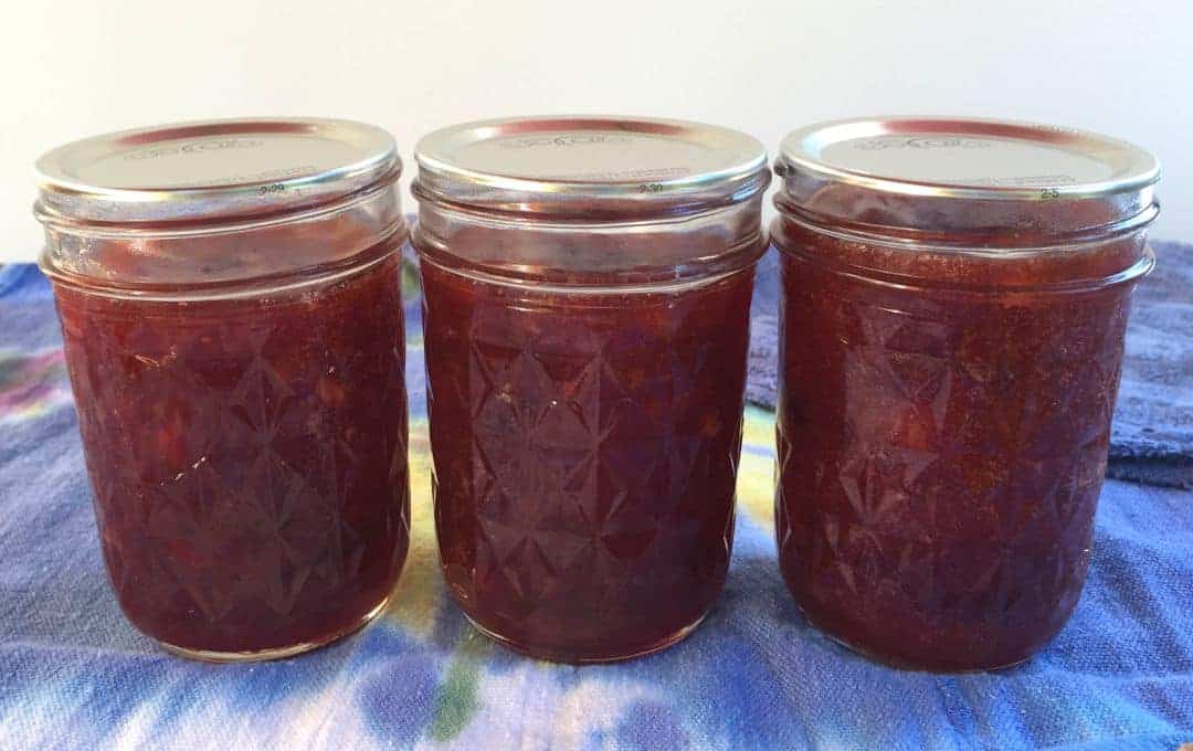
how wide the jar with red jam @ column 950, row 377 is?
=> 0.061 metres
distance from the jar lid @ column 965, row 176 to the jar with red jam @ column 950, row 377?
=> 0.037 metres
Please, the length of the jar lid @ column 965, row 176?
=> 0.069 metres
What's the span of the jar with red jam @ column 950, row 377 along its longest direction?
=> 0.100 metres
